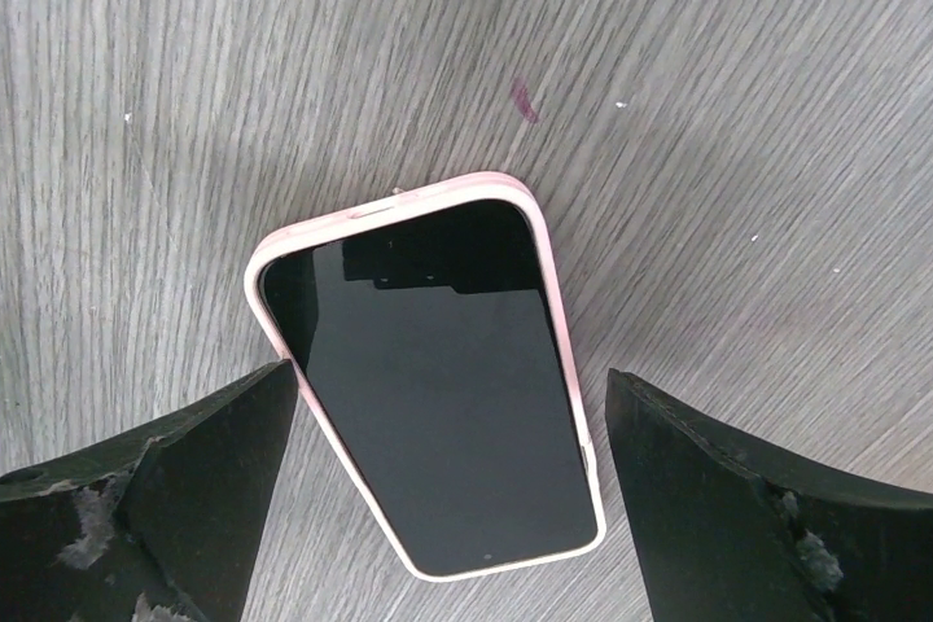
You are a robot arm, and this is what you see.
What distance is the phone at (403, 292) from the camera at? Give it in centimeters. No need to be exact. Just the number.

14

how wide the phone at (403, 292) is? Give it in centimeters. No need to be exact. Just the number.

8

